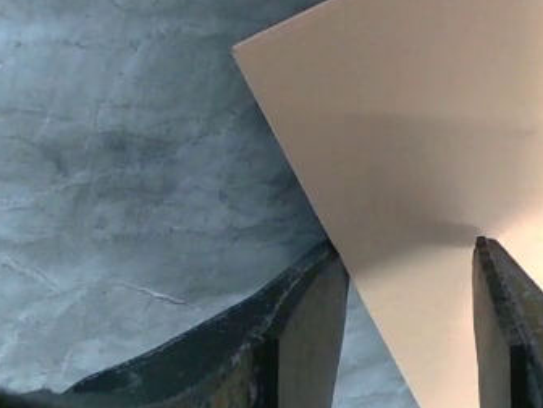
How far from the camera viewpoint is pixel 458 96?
0.431 ft

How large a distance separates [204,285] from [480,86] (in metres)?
0.069

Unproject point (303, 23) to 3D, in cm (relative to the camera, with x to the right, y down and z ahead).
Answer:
(0.6, -3.0, 11.8)

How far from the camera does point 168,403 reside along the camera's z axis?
65 mm

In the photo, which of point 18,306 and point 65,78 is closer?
point 65,78

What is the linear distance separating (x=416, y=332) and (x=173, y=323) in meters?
0.059

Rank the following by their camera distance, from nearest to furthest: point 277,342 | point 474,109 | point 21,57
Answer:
point 277,342, point 21,57, point 474,109

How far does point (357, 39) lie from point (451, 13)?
0.018 m

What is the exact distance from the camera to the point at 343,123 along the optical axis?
131mm

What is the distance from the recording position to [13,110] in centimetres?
11.9

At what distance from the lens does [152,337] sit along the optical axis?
0.513ft

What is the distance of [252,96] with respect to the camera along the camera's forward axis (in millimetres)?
125

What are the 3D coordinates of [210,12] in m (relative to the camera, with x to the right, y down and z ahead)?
(-0.009, -0.030, 0.114)

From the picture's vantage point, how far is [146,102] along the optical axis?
122 mm

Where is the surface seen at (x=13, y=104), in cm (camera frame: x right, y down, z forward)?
(-3.8, -1.6, 11.8)

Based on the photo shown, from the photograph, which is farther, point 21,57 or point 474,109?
point 474,109

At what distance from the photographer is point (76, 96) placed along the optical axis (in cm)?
11.9

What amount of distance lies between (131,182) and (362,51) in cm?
4.7

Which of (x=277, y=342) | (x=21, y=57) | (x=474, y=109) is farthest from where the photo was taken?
(x=474, y=109)

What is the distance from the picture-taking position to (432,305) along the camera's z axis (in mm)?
167

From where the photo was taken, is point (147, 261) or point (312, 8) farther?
point (147, 261)

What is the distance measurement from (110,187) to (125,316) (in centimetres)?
3.2

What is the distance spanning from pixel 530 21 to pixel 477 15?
1.2cm
